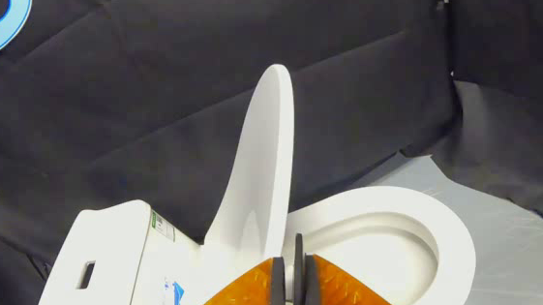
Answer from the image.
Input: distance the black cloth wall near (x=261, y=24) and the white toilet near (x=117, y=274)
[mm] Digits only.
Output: 697
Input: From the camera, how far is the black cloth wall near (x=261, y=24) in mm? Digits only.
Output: 719
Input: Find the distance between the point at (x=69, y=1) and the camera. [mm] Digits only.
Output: 559
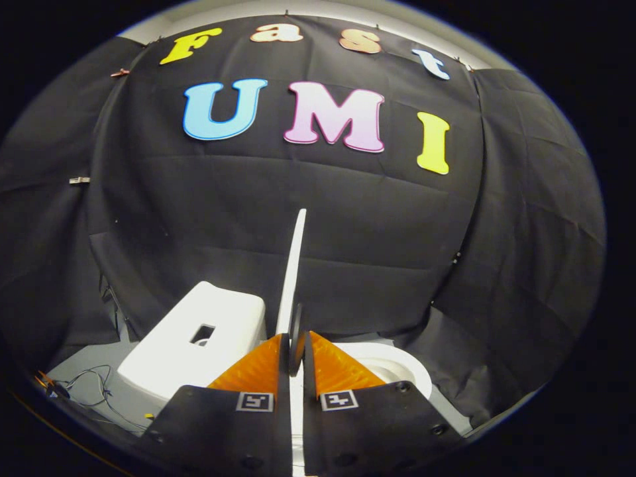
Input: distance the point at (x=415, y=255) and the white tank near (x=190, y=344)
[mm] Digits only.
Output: 927
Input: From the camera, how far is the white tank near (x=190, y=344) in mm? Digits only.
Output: 298
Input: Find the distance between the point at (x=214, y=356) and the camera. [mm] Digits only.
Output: 292
